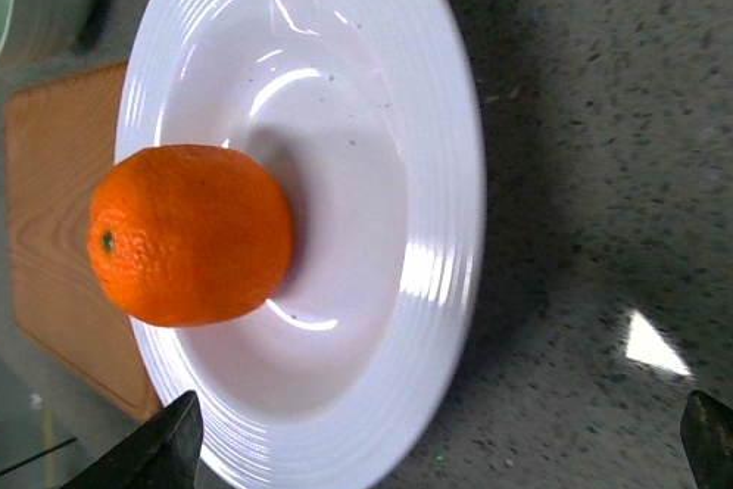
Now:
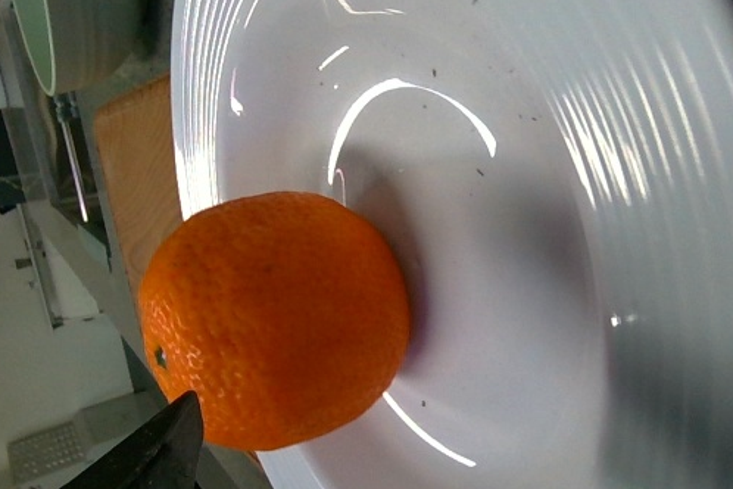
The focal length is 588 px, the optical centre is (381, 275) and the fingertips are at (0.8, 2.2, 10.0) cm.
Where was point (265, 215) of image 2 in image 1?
[202, 152]
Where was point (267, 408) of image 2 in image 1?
[187, 276]
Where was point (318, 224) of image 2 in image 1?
[239, 164]
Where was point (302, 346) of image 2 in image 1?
[219, 237]
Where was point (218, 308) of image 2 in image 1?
[166, 199]
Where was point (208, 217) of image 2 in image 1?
[161, 145]
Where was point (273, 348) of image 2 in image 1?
[200, 232]
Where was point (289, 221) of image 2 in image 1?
[219, 158]
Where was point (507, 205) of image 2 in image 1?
[366, 164]
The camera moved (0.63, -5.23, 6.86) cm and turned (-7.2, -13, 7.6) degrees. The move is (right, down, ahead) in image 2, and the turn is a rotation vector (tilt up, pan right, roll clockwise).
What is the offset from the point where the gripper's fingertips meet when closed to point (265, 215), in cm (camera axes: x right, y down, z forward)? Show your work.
Match in image 1: (202, 152)
Lens distortion: small
With the camera's turn undone = (202, 152) rotated by (7.2, 13, -7.6) degrees = (318, 96)
Disparity in y = 96 - 215 = -119 px
Pixels from centre = 96 - 275 = -179 px
Depth = (focal length · move down - pixels from centre · move ahead) / disparity = (588 · (-5.23) - (-179) · 6.86) / (-119) = (-3075.24 - (-1227.94)) / (-119) = -1847.3 / (-119) = 15.5 cm
Right of the camera = (x - centre x) · depth / focal length = (265 - 381) · 15.5 / 588 = -3.1 cm
Down from the camera = (y - centre y) · depth / focal length = (215 - 275) · 15.5 / 588 = -1.6 cm
From the fingertips = (right, down, depth) - fingertips = (-3.1, -1.6, 15.5) - (0.8, 2.2, 10.0) = (-3.9, -3.8, 5.5) cm
Between the fingers? no
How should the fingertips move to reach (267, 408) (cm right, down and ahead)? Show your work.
Match in image 1: (187, 276)
Lens distortion: small
With the camera's turn undone = (187, 276) rotated by (7.2, 13, -7.6) degrees = (323, 219)
Disparity in y = 219 - 408 = -189 px
Pixels from centre = 219 - 275 = -56 px
Depth = (focal length · move down - pixels from centre · move ahead) / disparity = (588 · (-5.23) - (-56) · 6.86) / (-189) = (-3075.24 - (-384.16)) / (-189) = -2691.08 / (-189) = 14.2 cm
Right of the camera = (x - centre x) · depth / focal length = (267 - 381) · 14.2 / 588 = -2.8 cm
Down from the camera = (y - centre y) · depth / focal length = (408 - 275) · 14.2 / 588 = 3.2 cm
From the fingertips = (right, down, depth) - fingertips = (-2.8, 3.2, 14.2) - (0.8, 2.2, 10.0) = (-3.6, 1.0, 4.2) cm
Between the fingers? no
